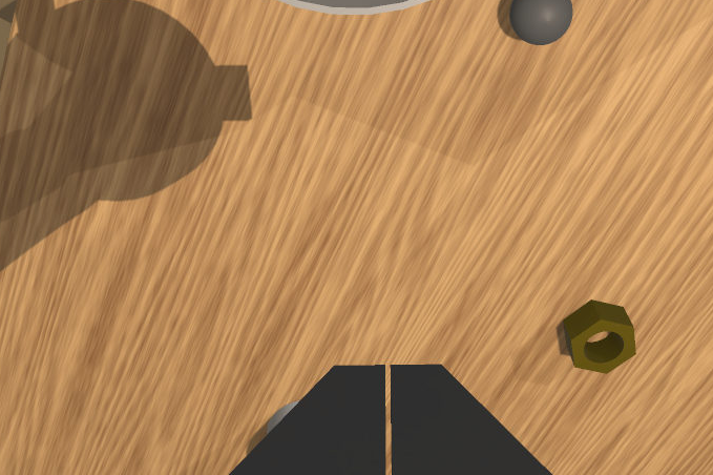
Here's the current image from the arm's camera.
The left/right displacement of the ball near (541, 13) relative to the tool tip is 7.3 centimetres to the right.
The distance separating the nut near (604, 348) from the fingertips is 41.9 centimetres.
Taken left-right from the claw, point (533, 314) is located 9.3 centimetres to the right.
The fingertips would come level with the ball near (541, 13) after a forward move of 28.3 centimetres.
